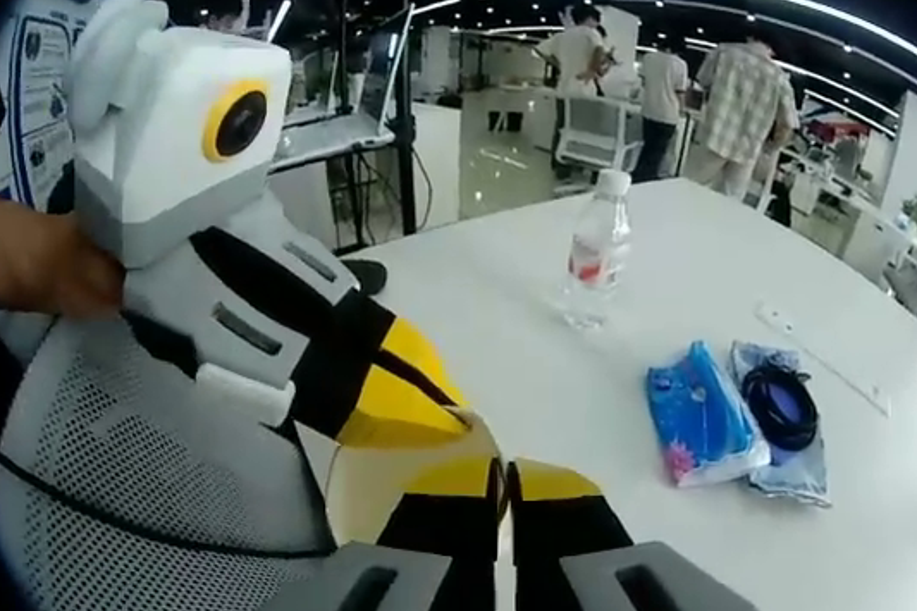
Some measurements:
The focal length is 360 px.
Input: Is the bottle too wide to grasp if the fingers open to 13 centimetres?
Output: nope
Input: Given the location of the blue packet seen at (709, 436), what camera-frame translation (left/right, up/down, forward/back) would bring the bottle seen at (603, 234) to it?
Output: 7.9 centimetres right, 17.8 centimetres down, 7.8 centimetres back
